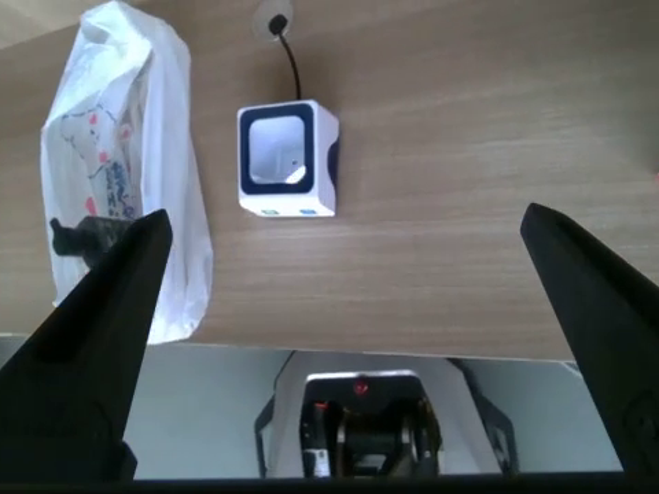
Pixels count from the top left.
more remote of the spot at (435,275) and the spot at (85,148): the spot at (85,148)
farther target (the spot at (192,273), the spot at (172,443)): the spot at (172,443)
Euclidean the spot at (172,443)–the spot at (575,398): 117 cm
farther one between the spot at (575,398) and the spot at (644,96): the spot at (575,398)
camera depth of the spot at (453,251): 45 cm
